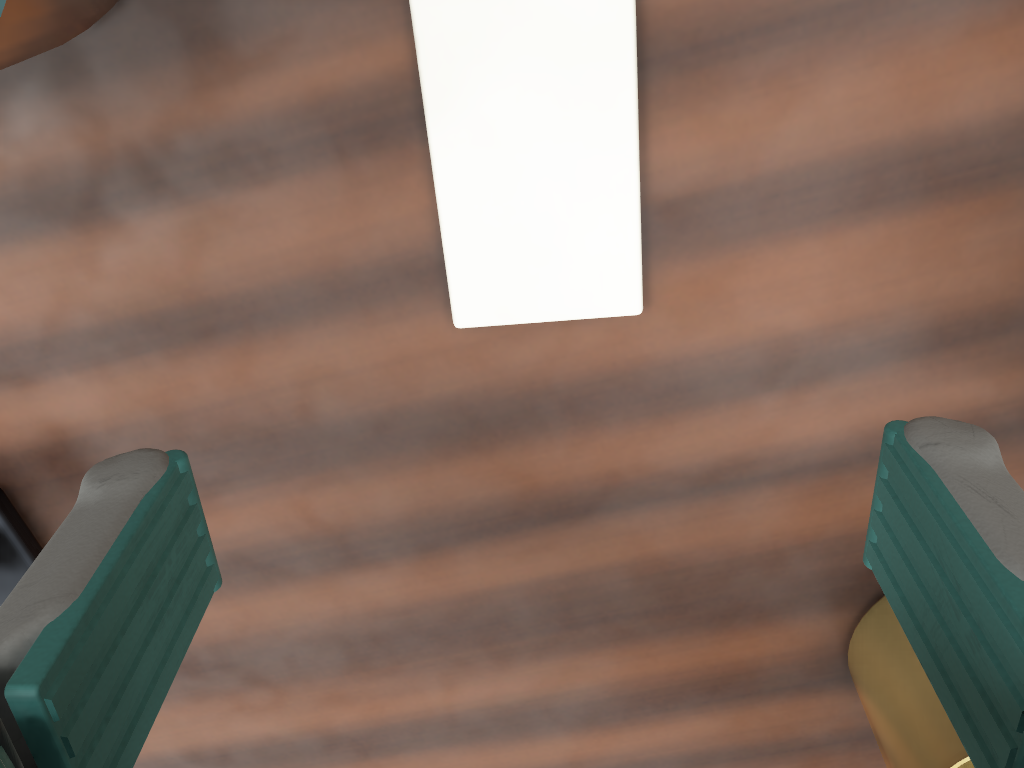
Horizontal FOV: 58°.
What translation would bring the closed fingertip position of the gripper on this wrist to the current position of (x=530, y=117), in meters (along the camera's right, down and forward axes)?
(0.002, -0.092, 0.125)

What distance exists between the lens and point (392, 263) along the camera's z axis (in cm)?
28.8

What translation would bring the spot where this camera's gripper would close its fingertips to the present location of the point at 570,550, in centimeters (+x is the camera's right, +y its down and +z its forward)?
(1.8, 4.5, 20.8)

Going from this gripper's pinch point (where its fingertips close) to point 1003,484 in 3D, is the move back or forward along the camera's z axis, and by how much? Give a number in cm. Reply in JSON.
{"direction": "back", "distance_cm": 2.2}

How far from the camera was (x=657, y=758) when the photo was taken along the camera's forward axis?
15.71 inches

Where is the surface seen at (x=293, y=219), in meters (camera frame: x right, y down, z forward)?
(-0.066, -0.050, 0.281)

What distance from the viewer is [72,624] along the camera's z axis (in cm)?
10.1

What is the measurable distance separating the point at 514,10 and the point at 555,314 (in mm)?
90

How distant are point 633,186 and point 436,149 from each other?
58mm

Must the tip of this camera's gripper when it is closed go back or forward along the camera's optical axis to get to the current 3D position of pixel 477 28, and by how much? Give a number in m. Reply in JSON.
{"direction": "forward", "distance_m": 0.113}

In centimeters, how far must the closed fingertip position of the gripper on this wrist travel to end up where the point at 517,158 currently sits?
15.4

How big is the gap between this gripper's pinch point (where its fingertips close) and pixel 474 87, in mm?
157

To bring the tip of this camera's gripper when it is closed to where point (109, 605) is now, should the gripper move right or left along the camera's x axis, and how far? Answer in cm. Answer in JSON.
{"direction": "left", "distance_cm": 5.0}

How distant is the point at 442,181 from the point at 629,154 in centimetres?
5.4

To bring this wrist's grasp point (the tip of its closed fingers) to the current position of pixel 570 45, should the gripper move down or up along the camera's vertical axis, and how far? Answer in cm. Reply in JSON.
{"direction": "up", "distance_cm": 10.8}

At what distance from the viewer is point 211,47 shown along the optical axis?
0.843ft

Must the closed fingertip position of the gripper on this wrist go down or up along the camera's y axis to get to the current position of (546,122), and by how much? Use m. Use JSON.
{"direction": "up", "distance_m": 0.090}

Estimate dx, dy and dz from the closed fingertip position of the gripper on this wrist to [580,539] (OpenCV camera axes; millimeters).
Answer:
(22, 40, 205)

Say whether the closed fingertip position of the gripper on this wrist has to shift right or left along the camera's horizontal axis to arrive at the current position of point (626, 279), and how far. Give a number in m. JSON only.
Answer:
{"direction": "right", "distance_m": 0.032}

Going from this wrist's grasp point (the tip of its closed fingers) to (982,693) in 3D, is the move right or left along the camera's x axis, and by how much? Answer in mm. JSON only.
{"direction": "right", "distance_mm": 48}
